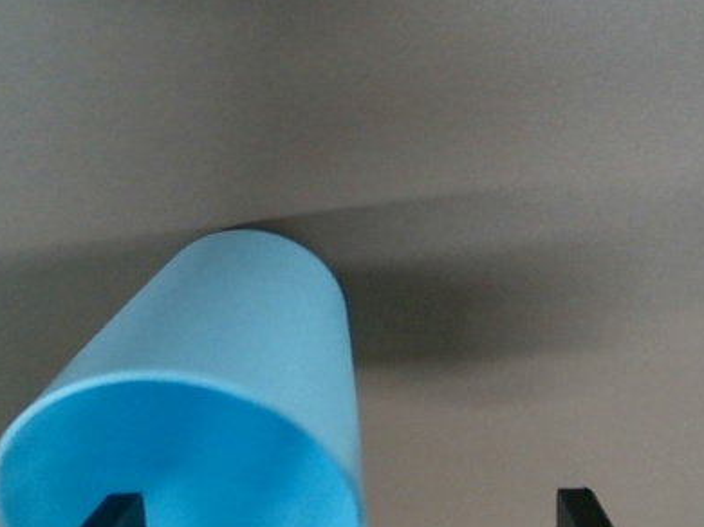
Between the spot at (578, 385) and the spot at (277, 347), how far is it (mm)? 118
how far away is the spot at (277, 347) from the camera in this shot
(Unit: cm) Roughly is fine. 15
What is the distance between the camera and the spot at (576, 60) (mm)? 177
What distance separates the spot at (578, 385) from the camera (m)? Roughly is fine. 0.23
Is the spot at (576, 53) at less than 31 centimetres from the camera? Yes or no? Yes
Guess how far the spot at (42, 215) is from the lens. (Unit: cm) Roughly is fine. 21
